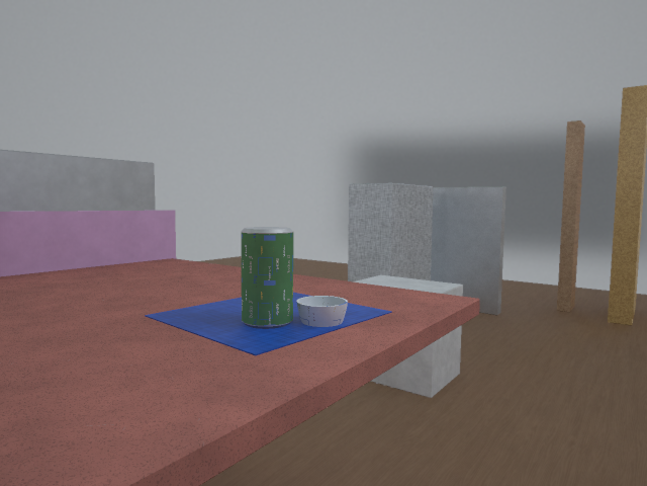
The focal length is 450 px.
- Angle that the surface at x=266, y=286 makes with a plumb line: 0 degrees
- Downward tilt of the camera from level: 5 degrees
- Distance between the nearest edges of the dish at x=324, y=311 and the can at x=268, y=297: 5 mm
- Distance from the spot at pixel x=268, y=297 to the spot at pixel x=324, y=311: 71 mm
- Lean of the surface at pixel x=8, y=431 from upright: 90 degrees
